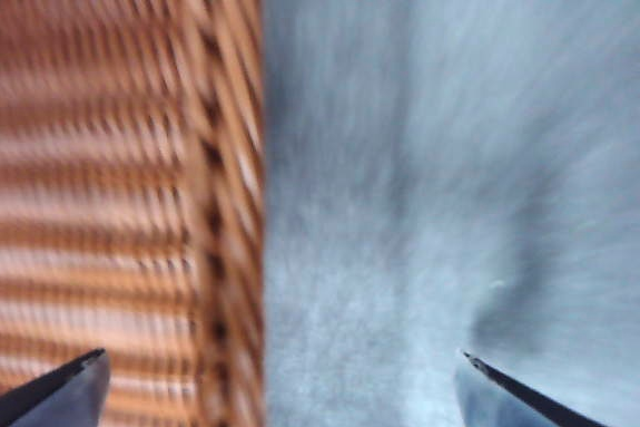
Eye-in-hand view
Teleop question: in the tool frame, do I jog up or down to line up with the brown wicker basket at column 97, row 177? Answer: up
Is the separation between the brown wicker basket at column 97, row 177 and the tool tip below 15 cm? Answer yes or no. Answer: yes
